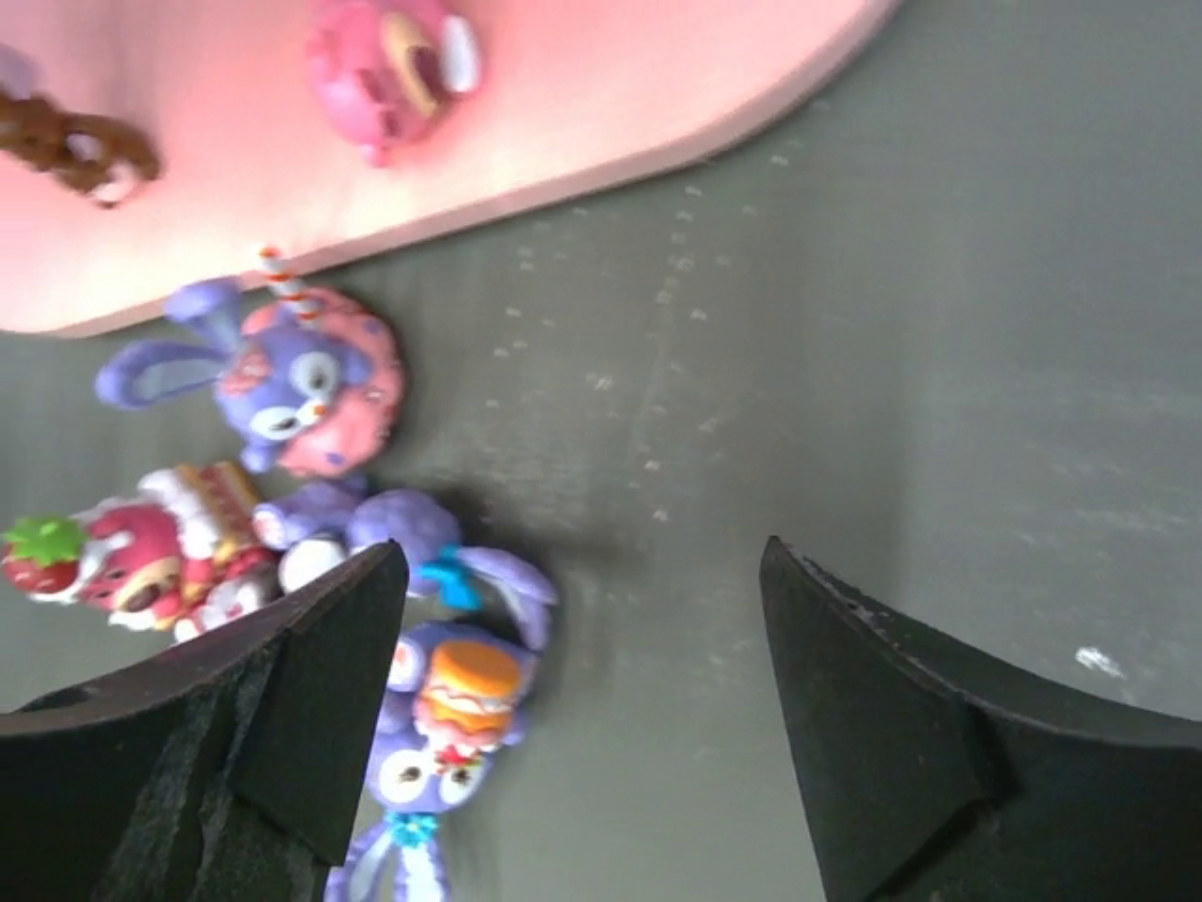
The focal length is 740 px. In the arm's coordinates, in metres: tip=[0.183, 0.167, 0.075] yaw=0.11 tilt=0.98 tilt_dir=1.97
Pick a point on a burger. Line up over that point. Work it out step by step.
Burger: at (442, 724)
Going straight down, the gripper lands at: (673, 538)
Offset right in the picture ≈ -0.051 m
Offset up in the picture ≈ -0.048 m
Picture right, in the arm's axes = (cos(yaw), sin(yaw)) = (cos(0.11), sin(0.11)) = (0.994, 0.110)
Picture up, in the arm's axes = (-sin(yaw), cos(yaw)) = (-0.110, 0.994)
Move = offset right × picture right + offset up × picture up = -0.051 × (0.994, 0.110) + (-0.048) × (-0.110, 0.994) = (-0.045, -0.053) m
Goal = tip + move = (0.183, 0.167) + (-0.045, -0.053) = (0.138, 0.114) m
Distance to move = √((-0.045)² + (-0.053)²) = 0.070 m
Lined up before moving (within 0.02 m)? 0.070 ≥ 0.02, so no
